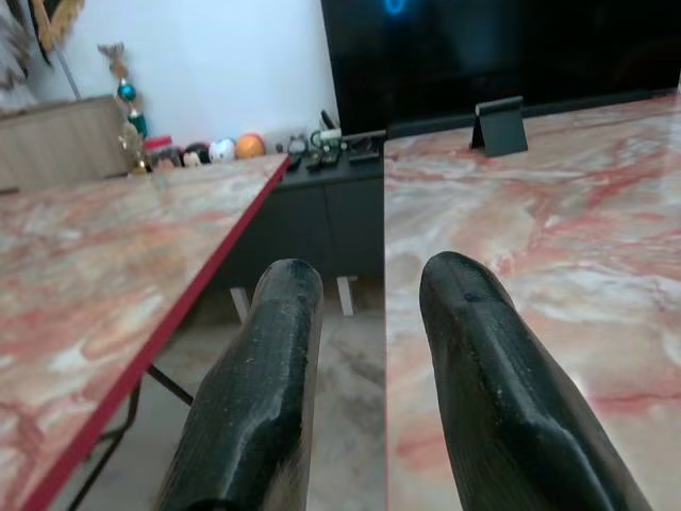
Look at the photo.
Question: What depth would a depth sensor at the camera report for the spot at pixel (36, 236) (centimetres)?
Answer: 70.1 cm

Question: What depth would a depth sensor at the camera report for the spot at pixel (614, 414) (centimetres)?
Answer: 22.6 cm

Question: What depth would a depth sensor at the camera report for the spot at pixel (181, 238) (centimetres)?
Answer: 57.3 cm

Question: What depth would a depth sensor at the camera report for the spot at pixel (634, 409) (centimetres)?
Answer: 22.7 cm

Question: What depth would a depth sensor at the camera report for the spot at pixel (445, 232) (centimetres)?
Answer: 45.4 cm

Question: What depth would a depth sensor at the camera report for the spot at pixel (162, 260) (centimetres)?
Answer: 51.9 cm

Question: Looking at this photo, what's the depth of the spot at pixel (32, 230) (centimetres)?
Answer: 74.4 cm

